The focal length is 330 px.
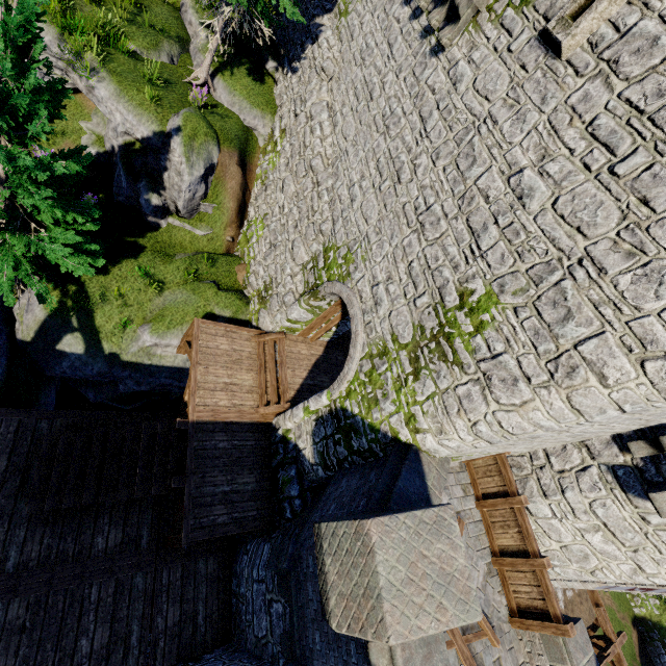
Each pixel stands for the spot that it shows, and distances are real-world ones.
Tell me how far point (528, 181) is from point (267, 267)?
8581 mm

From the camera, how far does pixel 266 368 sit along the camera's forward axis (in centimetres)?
1116

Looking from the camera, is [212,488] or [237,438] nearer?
[212,488]

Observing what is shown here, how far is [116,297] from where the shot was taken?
10.9 m

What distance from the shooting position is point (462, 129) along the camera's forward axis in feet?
22.1

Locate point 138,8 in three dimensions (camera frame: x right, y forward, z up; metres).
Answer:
(-7.19, 12.34, 12.02)

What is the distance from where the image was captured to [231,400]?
993 centimetres

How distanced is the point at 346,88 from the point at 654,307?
10.9m

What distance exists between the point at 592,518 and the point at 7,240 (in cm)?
1607

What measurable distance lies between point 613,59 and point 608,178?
5.97 feet

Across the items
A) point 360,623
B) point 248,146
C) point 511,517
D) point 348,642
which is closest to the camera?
point 360,623

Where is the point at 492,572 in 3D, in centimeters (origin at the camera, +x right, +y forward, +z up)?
(367, 765, -551)

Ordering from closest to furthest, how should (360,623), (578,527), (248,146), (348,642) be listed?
(360,623)
(348,642)
(578,527)
(248,146)

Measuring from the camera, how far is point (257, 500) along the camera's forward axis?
9102mm

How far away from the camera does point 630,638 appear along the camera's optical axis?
2652 centimetres

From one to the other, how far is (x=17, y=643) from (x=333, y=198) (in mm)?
12989

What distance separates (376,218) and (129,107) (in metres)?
8.70

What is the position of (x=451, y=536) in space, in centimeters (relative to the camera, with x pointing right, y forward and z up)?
(166, 469, -286)

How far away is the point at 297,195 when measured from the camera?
11.7 metres

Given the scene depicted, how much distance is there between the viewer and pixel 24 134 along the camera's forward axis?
21.3ft

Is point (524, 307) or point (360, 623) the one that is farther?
point (524, 307)

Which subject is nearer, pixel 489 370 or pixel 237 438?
pixel 489 370

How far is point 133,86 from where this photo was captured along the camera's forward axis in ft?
34.2
